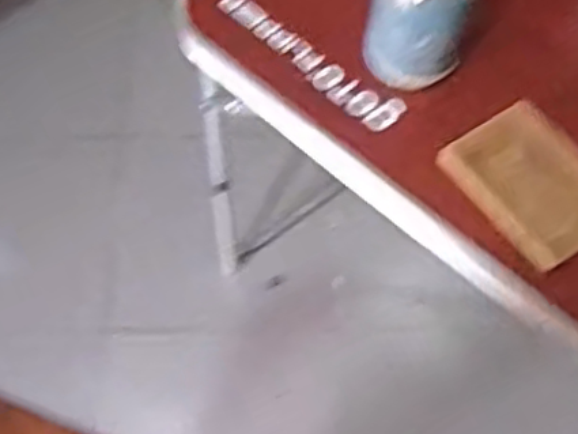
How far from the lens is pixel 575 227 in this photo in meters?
0.836

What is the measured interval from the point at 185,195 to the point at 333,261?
0.302 m

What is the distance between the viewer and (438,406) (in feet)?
5.191

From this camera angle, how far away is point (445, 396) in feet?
5.174

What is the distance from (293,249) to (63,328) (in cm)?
43.0

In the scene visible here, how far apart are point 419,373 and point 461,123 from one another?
2.504ft

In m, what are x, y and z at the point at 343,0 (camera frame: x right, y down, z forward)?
(0.068, -0.276, 1.125)

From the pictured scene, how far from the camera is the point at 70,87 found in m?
1.755

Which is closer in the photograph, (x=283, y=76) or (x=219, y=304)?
(x=283, y=76)

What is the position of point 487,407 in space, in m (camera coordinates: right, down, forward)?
(0.328, 0.315, 1.560)

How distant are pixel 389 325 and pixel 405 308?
1.66 inches

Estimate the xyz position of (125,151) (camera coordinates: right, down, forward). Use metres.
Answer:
(-0.317, -0.127, 1.693)

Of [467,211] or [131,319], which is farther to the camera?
[131,319]

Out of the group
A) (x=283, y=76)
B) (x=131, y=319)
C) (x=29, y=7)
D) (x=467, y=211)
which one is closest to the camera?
(x=467, y=211)

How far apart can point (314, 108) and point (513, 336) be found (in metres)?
0.734

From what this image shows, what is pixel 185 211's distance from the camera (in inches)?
64.72

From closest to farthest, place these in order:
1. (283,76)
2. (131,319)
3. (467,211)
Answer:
(467,211), (283,76), (131,319)

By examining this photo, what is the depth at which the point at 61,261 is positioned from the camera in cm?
163.0

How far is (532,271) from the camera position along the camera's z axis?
2.841 feet

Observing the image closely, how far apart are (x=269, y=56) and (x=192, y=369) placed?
764mm

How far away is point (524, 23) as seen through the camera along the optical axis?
1015 mm

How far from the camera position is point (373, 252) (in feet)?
5.132

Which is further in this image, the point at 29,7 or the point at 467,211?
the point at 29,7
